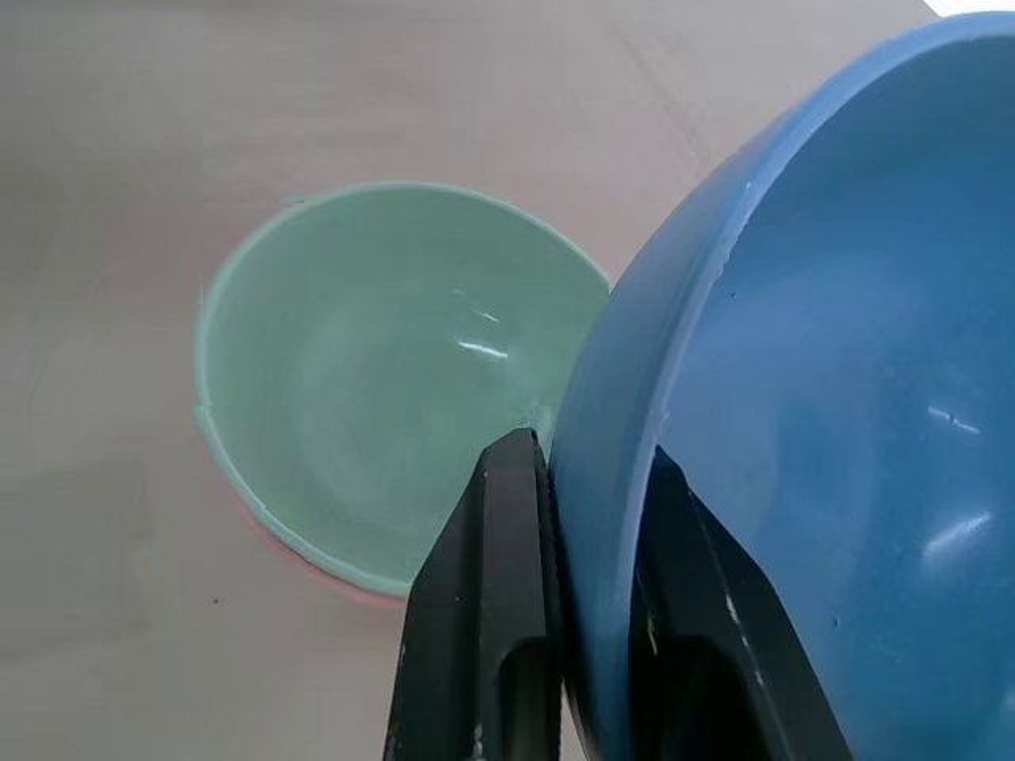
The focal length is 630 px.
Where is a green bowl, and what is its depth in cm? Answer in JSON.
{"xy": [397, 324], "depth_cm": 21.4}
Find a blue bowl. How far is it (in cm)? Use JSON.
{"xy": [804, 336], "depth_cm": 12.9}
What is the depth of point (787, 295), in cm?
12.3
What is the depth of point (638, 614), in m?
0.061
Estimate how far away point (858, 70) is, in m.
0.063
